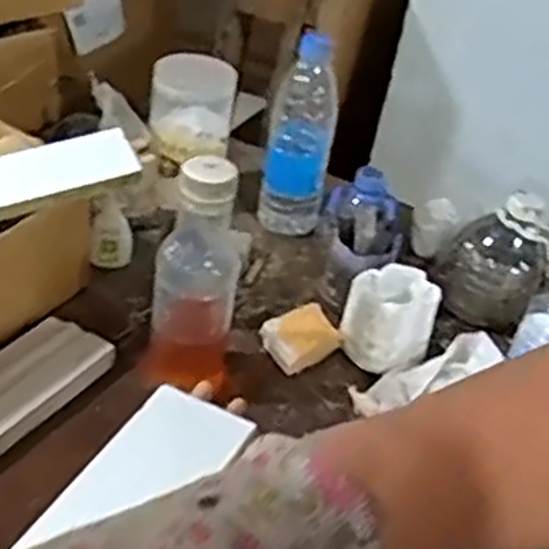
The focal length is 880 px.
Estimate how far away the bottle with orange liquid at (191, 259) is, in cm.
69.6
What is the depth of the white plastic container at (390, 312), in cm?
79.3
